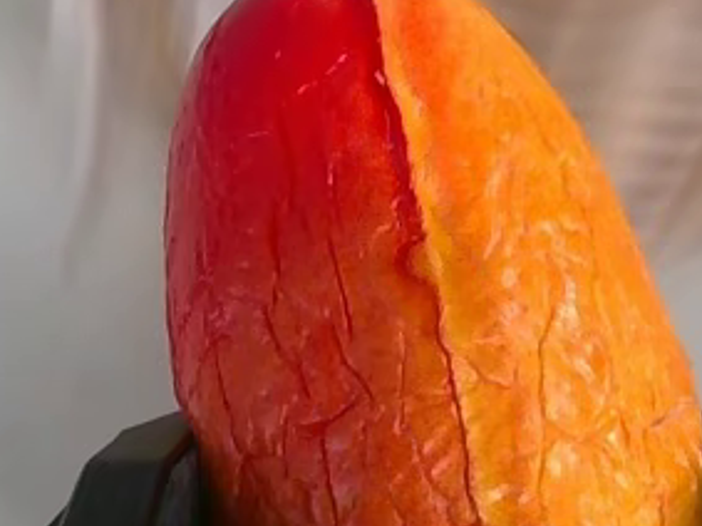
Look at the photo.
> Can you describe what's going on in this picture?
A large, rounded object, red on one side and yellow-orange on the other, fills much of the view. Its surface is shiny and wrinkled, with thin cracks and a seam where the two colours meet. A dark, angular piece that looks like part of a gripper sits at the lower left, and the background is a blurry mix of grey and beige.
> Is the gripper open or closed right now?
Can't tell from this view
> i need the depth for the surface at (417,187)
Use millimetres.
Roughly 74 millimetres.
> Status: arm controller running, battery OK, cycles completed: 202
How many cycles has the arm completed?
The arm has completed 202 cycles.
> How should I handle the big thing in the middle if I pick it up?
Gently, without squeezing hard
